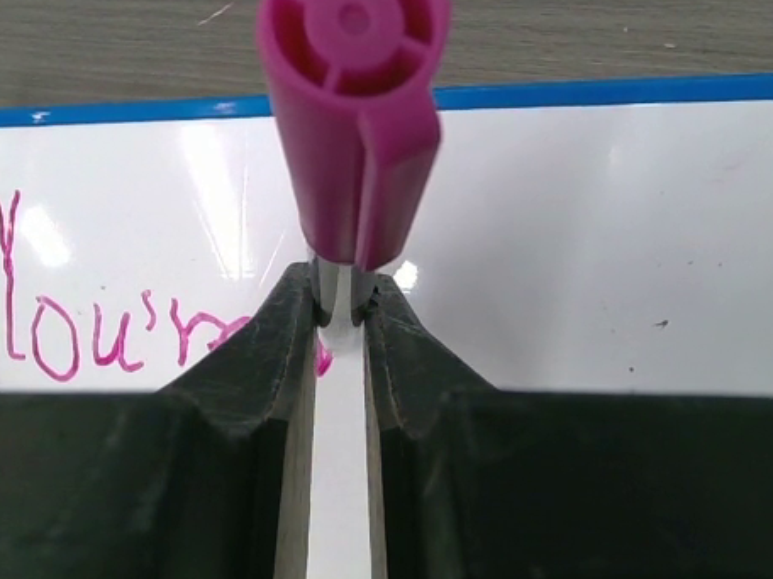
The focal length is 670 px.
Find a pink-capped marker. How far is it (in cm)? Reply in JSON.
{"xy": [355, 82], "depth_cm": 5.4}
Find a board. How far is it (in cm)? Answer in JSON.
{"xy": [606, 261], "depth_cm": 16.8}
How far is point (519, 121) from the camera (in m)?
0.166
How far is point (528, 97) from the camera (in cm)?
16.3
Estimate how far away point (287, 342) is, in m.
0.100
